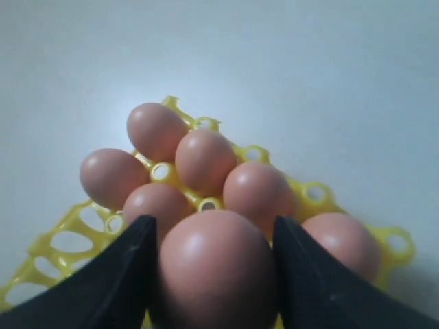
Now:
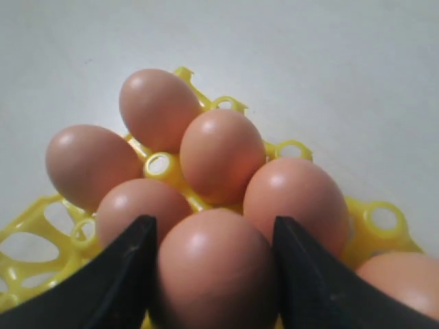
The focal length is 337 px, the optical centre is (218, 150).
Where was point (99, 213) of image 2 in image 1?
[124, 210]
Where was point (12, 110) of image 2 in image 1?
[33, 136]
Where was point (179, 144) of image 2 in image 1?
[174, 156]
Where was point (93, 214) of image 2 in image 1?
[118, 212]
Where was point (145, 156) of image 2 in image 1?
[150, 166]
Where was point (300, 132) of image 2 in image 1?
[265, 136]
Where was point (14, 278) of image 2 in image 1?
[64, 264]
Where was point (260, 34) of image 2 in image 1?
[230, 59]
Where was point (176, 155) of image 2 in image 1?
[173, 164]
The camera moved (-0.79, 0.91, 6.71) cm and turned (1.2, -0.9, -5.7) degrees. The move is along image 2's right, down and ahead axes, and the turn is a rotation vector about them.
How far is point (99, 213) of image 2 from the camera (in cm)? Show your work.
Match in image 1: (124, 210)
Lens distortion: small
Without the rotation = (124, 210) rotated by (-1.2, 0.9, 5.7) degrees = (124, 208)
Shift in x = 124 - 99 = 25 px
Pixels from centre = 124 - 218 = -94 px
Depth = (focal length × move right - pixels from centre × move ahead) / shift = (337 × (-0.79) - (-94) × 6.71) / 25 = (-266.23 - (-630.74)) / 25 = 364.51 / 25 = 14.6 cm
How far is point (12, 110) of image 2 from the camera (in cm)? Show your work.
Match in image 1: (33, 136)
Lens distortion: small
Without the rotation = (33, 136) rotated by (-1.2, 0.9, 5.7) degrees = (42, 125)
Shift in x = 42 - 12 = 30 px
Pixels from centre = 42 - 218 = -176 px
Depth = (focal length × move right - pixels from centre × move ahead) / shift = (337 × (-0.79) - (-176) × 6.71) / 30 = (-266.23 - (-1180.96)) / 30 = 914.73 / 30 = 30.5 cm
